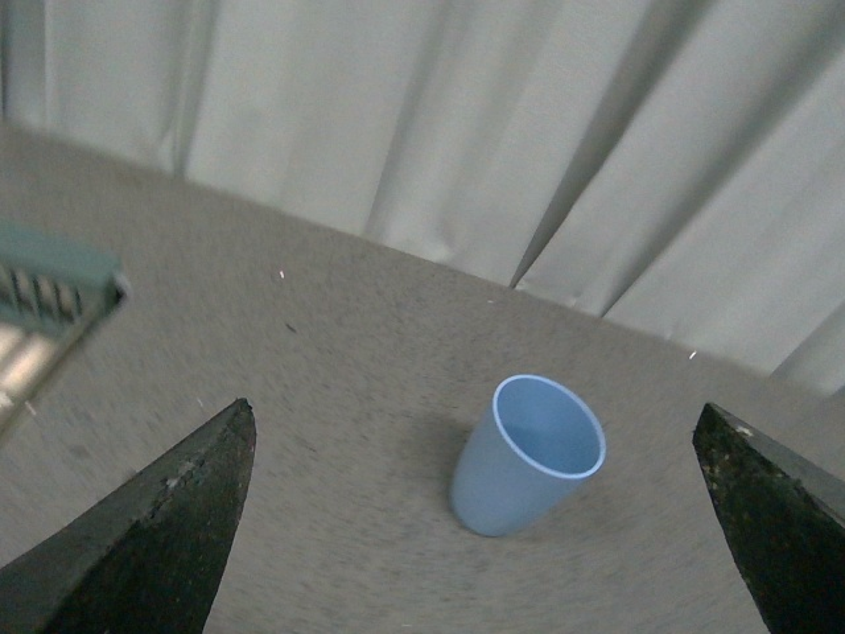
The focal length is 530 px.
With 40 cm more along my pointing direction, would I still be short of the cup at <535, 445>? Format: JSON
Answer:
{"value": false}
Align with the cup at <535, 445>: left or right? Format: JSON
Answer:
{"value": "right"}
